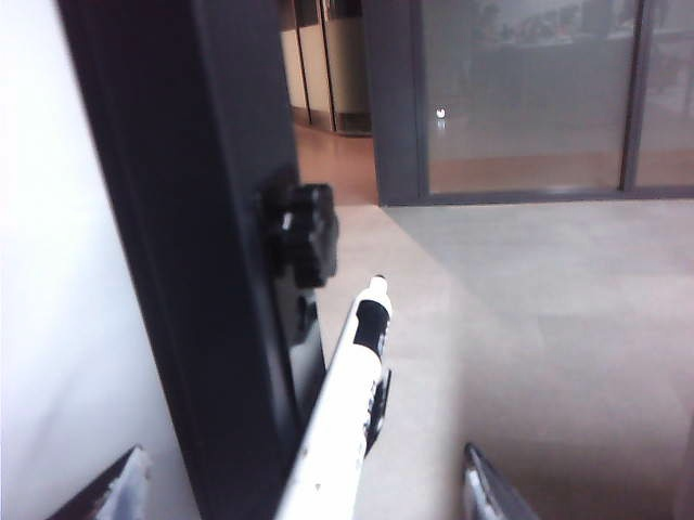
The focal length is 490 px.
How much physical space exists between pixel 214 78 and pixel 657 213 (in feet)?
9.722

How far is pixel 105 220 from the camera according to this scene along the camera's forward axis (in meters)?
0.108

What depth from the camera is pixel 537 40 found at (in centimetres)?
250.0

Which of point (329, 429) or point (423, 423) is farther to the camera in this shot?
point (423, 423)

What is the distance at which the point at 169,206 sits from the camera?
10.0cm

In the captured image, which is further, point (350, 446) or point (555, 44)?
point (555, 44)

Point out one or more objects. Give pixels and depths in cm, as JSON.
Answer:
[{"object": "marker pen", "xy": [346, 407], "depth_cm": 13.1}, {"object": "black clamp knob", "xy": [304, 233], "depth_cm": 11.2}]

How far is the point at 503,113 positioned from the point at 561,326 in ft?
4.614

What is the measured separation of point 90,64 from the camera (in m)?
0.093

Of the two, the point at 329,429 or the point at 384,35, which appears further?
the point at 384,35

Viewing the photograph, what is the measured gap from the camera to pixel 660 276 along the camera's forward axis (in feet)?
6.415

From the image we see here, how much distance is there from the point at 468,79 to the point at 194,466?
9.053 ft

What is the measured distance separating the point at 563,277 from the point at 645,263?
0.372 meters

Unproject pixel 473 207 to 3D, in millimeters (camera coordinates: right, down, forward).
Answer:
(708, -301, 2908)

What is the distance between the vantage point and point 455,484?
1150 mm

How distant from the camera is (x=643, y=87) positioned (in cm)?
250.7

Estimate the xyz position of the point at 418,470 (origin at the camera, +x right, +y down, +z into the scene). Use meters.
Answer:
(0.156, 0.513, 1.195)

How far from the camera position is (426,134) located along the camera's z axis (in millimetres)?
2764
